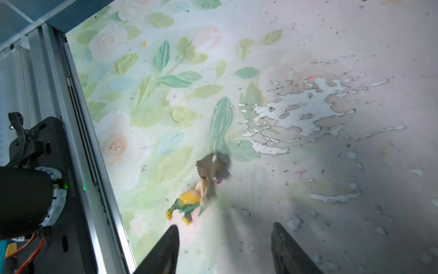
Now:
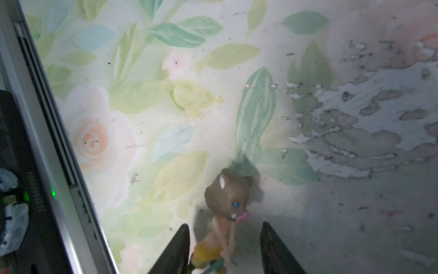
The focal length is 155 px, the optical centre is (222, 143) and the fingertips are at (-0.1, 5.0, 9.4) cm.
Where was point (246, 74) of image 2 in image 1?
[216, 101]
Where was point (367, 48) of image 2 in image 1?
[280, 84]
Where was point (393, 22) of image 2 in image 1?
[291, 71]
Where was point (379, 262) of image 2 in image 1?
[298, 203]
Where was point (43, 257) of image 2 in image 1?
[73, 229]
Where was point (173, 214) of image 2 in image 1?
[169, 189]
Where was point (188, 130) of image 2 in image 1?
[180, 134]
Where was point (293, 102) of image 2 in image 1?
[243, 114]
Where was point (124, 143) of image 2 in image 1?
[138, 146]
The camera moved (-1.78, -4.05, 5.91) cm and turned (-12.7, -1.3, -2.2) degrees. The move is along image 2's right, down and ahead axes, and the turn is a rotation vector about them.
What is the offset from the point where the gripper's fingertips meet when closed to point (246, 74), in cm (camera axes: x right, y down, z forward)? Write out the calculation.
In image 1: (216, 101)
Lens distortion: small, but non-square pixels can throw off triangulation
Estimated depth ≈ 10.6 cm
Right of the camera ≈ 1.7 cm
Down from the camera ≈ -4.4 cm
From the fingertips = (right, down, depth) − fingertips = (1.7, -4.4, 10.6) − (-0.1, 5.0, 9.4) = (1.8, -9.4, 1.2) cm
Would the fingertips close on that exact spot? no
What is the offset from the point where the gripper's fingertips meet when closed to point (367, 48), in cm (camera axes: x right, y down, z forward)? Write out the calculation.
In image 1: (280, 84)
Lens distortion: small
With the camera's turn undone = (280, 84) rotated by (12.7, 1.3, 2.2) degrees = (295, 42)
Shift in x = 295 − 367 = -72 px
Pixels from centre = 295 − 222 = 73 px
Depth = (focal length × move right − pixels from centre × move ahead) / shift = (155 × (-1.78) − 73 × 5.91) / (-72) = (-275.9 − 431.43) / (-72) = -707.33 / (-72) = 9.8 cm
Right of the camera ≈ 9.2 cm
Down from the camera ≈ -5.7 cm
From the fingertips = (right, down, depth) − fingertips = (9.2, -5.7, 9.8) − (-0.1, 5.0, 9.4) = (9.3, -10.7, 0.4) cm
Would the fingertips close on that exact spot? no
